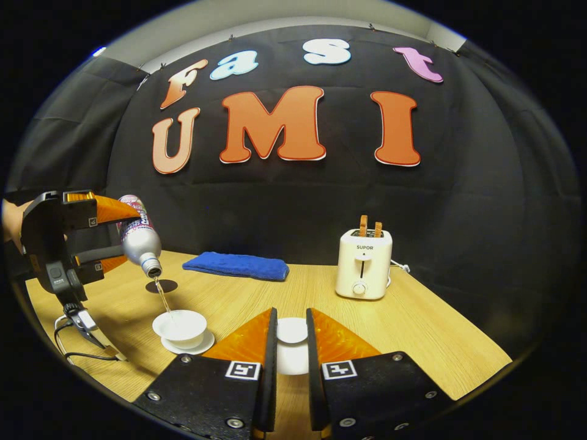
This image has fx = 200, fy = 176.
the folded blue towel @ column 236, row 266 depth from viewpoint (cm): 56
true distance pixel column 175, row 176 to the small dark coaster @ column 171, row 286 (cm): 48
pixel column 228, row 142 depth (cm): 59
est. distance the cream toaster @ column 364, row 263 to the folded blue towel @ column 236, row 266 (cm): 38
